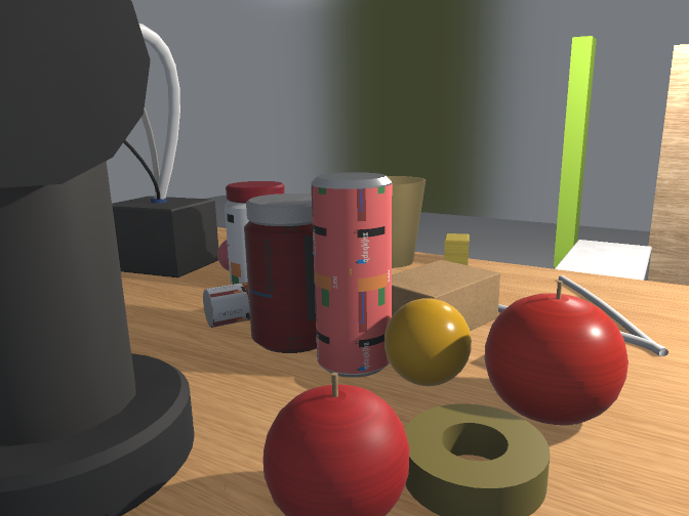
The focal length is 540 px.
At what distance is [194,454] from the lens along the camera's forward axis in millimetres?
291

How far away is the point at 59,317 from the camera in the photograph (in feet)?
0.78

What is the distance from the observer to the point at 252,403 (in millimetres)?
340

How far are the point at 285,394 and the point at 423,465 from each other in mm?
128

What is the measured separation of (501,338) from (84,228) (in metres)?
0.22

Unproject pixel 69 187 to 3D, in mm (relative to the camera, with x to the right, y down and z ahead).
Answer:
(-115, -29, 231)

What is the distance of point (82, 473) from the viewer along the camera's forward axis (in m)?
0.23

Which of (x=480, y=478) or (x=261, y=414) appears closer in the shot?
(x=480, y=478)

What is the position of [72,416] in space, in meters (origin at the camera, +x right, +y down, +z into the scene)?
(-0.121, 0.071, 0.248)

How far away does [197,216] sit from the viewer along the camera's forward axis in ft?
2.06

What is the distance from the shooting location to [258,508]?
0.25 metres

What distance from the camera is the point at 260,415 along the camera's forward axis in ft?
1.07

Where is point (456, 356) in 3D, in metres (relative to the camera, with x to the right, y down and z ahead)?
(0.069, 0.061, 0.331)

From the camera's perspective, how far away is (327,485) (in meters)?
0.21

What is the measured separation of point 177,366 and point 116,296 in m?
0.14

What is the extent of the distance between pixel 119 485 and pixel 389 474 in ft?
0.39

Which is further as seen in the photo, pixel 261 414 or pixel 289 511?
pixel 261 414

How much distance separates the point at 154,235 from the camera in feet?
1.98

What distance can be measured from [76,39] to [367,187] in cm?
17.6

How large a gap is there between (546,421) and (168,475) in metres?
0.20
